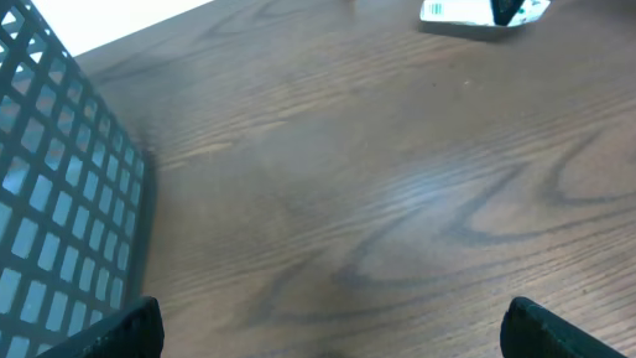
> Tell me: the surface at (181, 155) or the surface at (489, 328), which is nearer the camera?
The surface at (489, 328)
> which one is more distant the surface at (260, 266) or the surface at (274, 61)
The surface at (274, 61)
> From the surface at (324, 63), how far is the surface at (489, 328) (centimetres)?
37.8 centimetres
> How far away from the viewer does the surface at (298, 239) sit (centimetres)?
40.8 centimetres
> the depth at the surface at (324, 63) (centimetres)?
54.3 centimetres
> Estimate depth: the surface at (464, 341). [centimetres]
32.5 centimetres
